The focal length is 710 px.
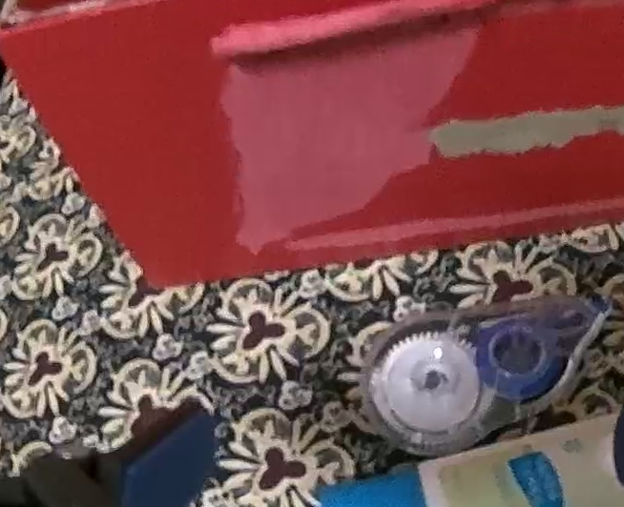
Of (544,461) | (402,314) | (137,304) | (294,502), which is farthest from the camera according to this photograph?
(137,304)

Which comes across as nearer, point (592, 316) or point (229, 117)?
point (229, 117)

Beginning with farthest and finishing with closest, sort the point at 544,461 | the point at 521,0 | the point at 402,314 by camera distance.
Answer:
the point at 402,314 → the point at 544,461 → the point at 521,0

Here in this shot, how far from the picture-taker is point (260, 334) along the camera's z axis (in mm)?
252

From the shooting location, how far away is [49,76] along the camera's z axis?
0.569ft

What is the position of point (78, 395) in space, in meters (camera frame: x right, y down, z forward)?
(-0.088, 0.053, 0.253)

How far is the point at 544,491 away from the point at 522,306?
69 millimetres

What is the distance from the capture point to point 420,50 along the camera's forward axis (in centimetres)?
17.1

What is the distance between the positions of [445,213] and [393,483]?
0.299ft

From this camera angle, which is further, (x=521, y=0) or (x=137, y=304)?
(x=137, y=304)

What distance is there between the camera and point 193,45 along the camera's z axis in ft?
0.548

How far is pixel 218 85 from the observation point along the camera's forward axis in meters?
0.179

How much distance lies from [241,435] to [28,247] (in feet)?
0.437

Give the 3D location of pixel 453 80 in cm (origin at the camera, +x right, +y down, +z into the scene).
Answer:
(3.7, -4.6, 18.1)

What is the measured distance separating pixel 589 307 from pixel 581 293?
1.5 centimetres

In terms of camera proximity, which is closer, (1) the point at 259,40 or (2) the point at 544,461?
(1) the point at 259,40

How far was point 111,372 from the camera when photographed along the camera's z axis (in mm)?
255

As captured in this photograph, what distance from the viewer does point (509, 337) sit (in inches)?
8.74

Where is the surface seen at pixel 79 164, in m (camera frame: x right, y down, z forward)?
(-0.070, -0.026, 0.204)

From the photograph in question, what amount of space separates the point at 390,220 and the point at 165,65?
0.098 m

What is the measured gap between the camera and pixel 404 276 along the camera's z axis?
25.5 centimetres

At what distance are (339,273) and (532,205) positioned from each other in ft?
0.243

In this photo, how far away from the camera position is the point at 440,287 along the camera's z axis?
24.9cm
